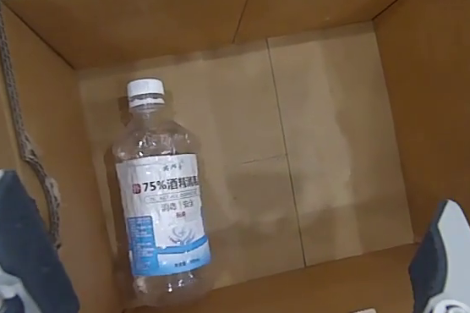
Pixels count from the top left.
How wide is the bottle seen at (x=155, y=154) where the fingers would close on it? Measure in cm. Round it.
6
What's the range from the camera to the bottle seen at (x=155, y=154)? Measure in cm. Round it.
32
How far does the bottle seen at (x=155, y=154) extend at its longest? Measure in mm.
180
